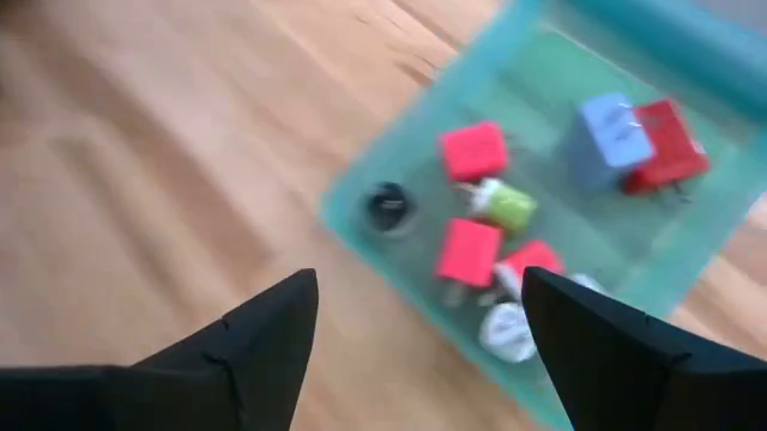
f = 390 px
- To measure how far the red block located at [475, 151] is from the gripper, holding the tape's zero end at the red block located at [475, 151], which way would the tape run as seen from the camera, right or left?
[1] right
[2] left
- 2
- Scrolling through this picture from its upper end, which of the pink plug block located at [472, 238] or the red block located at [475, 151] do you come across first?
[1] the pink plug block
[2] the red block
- 2
